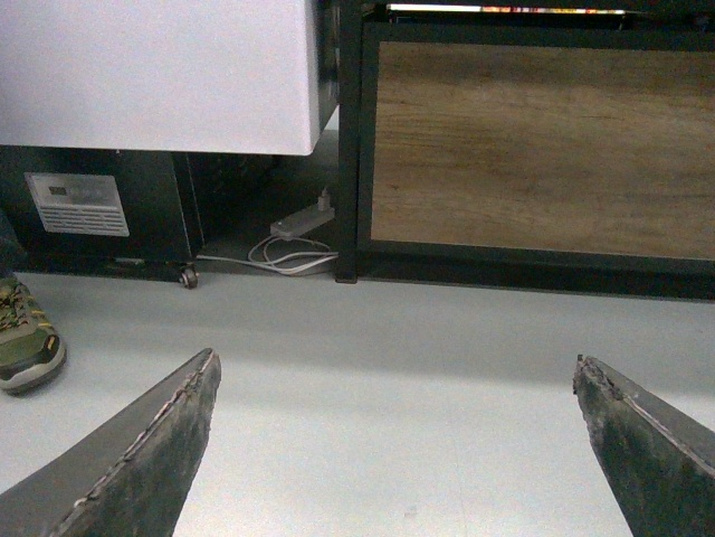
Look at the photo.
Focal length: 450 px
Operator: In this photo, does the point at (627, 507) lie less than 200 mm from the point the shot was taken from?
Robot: Yes.
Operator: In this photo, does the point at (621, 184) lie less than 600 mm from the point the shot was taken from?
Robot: No.
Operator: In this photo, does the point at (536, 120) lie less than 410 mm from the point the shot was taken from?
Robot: No.
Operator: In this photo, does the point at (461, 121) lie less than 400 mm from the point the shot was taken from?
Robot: No.
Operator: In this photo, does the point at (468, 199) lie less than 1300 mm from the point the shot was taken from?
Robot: Yes.
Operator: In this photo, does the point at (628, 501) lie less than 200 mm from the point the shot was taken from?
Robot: Yes.
